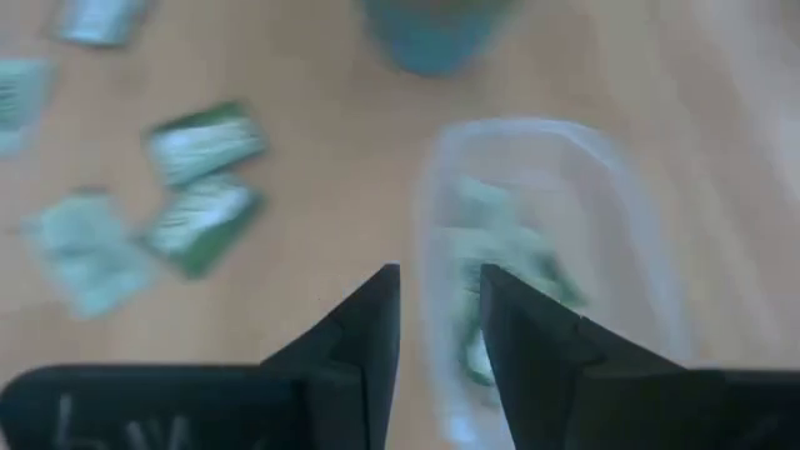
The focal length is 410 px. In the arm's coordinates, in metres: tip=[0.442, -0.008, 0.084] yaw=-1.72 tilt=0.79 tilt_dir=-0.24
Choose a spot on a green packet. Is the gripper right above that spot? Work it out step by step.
Green packet: at (209, 139)
Going straight down, the gripper lands at: (405, 341)
Error right in the image ≈ -0.106 m
Error up in the image ≈ 0.101 m
Image right, in the arm's axes = (cos(yaw), sin(yaw)) = (cos(-1.72), sin(-1.72)) = (-0.149, -0.989)
Image up, in the arm's axes = (-sin(yaw), cos(yaw)) = (0.989, -0.149)
Move = error right * image right + error up * image up = -0.106 * (-0.149, -0.989) + 0.101 * (0.989, -0.149) = (0.116, 0.090) m
Target = tip + move = (0.442, -0.008) + (0.116, 0.090) = (0.558, 0.082) m
Length of the move = sqrt(0.116^2 + 0.090^2) = 0.147 m
Lined up (within 0.02 m)? 0.147 >= 0.02, so no
